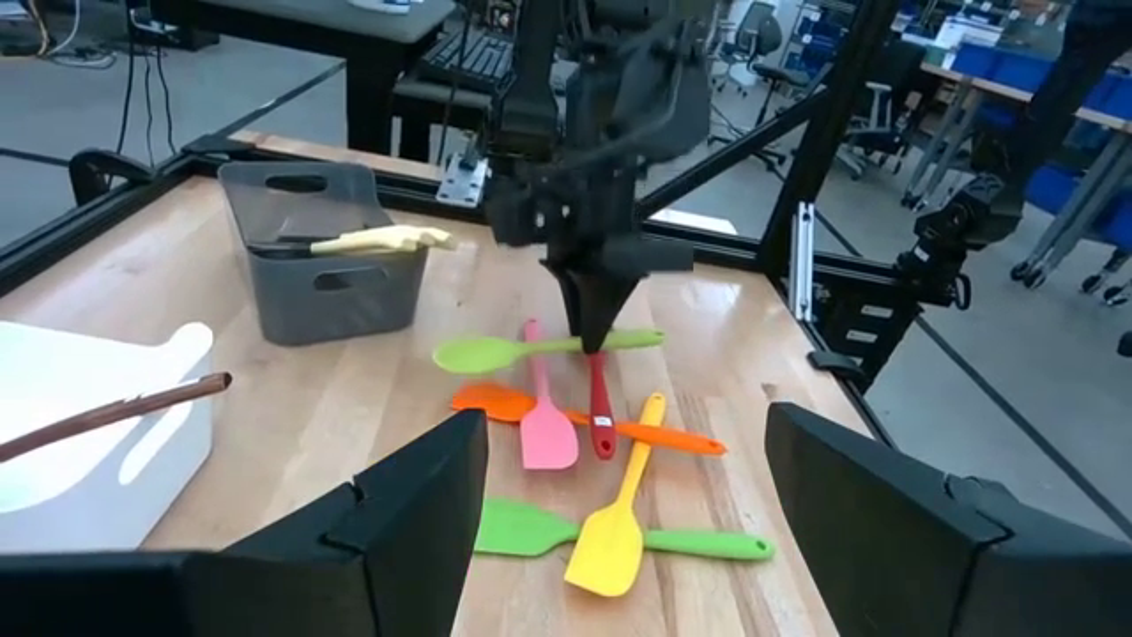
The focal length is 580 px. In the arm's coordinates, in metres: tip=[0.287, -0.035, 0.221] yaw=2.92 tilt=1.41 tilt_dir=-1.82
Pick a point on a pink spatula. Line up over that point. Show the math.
Pink spatula: at (549, 439)
Spot straight below the gripper: below the image
Offset right in the image ≈ 0.015 m
Offset up in the image ≈ 0.217 m
Image right, in the arm's axes = (cos(yaw), sin(yaw)) = (cos(2.92), sin(2.92)) = (-0.976, 0.220)
Image up, in the arm's axes = (-sin(yaw), cos(yaw)) = (-0.220, -0.976)
Move = offset right × image right + offset up × image up = 0.015 × (-0.976, 0.220) + 0.217 × (-0.220, -0.976) = (-0.062, -0.208) m
New position = tip + move = (0.287, -0.035) + (-0.062, -0.208) = (0.225, -0.243) m
Distance to move = √((-0.062)² + (-0.208)²) = 0.217 m
Lined up already (within 0.02 m)? 0.217 ≥ 0.02, so no
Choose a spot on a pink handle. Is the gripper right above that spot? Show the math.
Pink handle: at (533, 335)
Spot straight below the gripper: below the image
Offset right in the image ≈ -0.005 m
Offset up in the image ≈ 0.357 m
Image right, in the arm's axes = (cos(yaw), sin(yaw)) = (cos(2.92), sin(2.92)) = (-0.976, 0.220)
Image up, in the arm's axes = (-sin(yaw), cos(yaw)) = (-0.220, -0.976)
Move = offset right × image right + offset up × image up = -0.005 × (-0.976, 0.220) + 0.357 × (-0.220, -0.976) = (-0.074, -0.350) m
New position = tip + move = (0.287, -0.035) + (-0.074, -0.350) = (0.213, -0.385) m
Distance to move = √((-0.074)² + (-0.350)²) = 0.358 m
Lined up (within 0.02 m)? 0.358 ≥ 0.02, so no
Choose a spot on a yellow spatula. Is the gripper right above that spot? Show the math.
Yellow spatula: at (604, 567)
Spot straight below the gripper: below the image
Offset right in the image ≈ 0.052 m
Offset up in the image ≈ 0.128 m
Image right, in the arm's axes = (cos(yaw), sin(yaw)) = (cos(2.92), sin(2.92)) = (-0.976, 0.220)
Image up, in the arm's axes = (-sin(yaw), cos(yaw)) = (-0.220, -0.976)
Move = offset right × image right + offset up × image up = 0.052 × (-0.976, 0.220) + 0.128 × (-0.220, -0.976) = (-0.079, -0.113) m
New position = tip + move = (0.287, -0.035) + (-0.079, -0.113) = (0.208, -0.148) m
Distance to move = √((-0.079)² + (-0.113)²) = 0.138 m
Lined up (within 0.02 m)? 0.138 ≥ 0.02, so no
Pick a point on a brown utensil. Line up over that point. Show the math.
Brown utensil: at (131, 407)
Spot straight below the gripper: below the image
Offset right in the image ≈ -0.186 m
Offset up in the image ≈ 0.118 m
Image right, in the arm's axes = (cos(yaw), sin(yaw)) = (cos(2.92), sin(2.92)) = (-0.976, 0.220)
Image up, in the arm's axes = (-sin(yaw), cos(yaw)) = (-0.220, -0.976)
Move = offset right × image right + offset up × image up = -0.186 × (-0.976, 0.220) + 0.118 × (-0.220, -0.976) = (0.156, -0.156) m
New position = tip + move = (0.287, -0.035) + (0.156, -0.156) = (0.443, -0.191) m
Distance to move = √(0.156² + (-0.156)²) = 0.221 m
Lined up already (within 0.02 m)? 0.221 ≥ 0.02, so no
